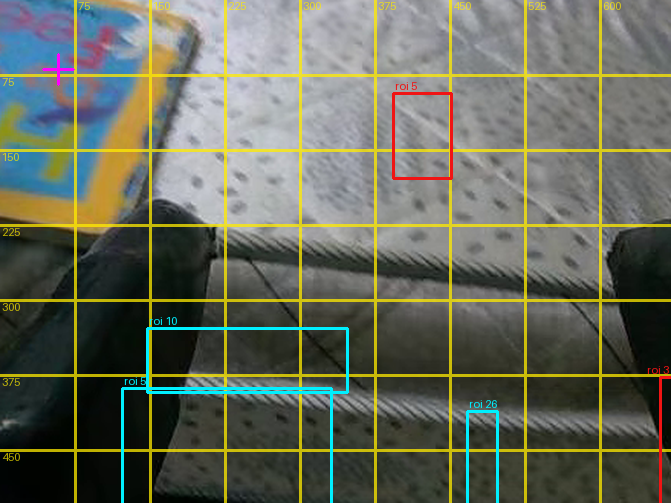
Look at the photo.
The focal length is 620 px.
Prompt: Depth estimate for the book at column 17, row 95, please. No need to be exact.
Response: The depth of the book at column 17, row 95 is 30 centimetres.

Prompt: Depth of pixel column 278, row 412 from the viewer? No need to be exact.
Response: In this image, the depth of pixel column 278, row 412 is roughly 31 centimetres.

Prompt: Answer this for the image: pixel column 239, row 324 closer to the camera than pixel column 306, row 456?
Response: yep

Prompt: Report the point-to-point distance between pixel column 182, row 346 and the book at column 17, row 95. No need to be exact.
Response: From pixel column 182, row 346 to the book at column 17, row 95 it is 27 centimetres.

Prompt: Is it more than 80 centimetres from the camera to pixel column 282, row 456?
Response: nope

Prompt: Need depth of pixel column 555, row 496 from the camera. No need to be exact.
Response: The depth of pixel column 555, row 496 is 35 centimetres.

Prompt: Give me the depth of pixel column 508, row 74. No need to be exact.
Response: In camera coordinates, pixel column 508, row 74 has a depth of 40 centimetres.

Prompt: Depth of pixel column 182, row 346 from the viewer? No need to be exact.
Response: The distance between the lens and pixel column 182, row 346 is 9 centimetres.

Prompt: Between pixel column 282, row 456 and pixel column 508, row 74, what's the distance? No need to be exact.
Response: The estimated distance from pixel column 508, row 74 to pixel column 282, row 456 is 28 centimetres.

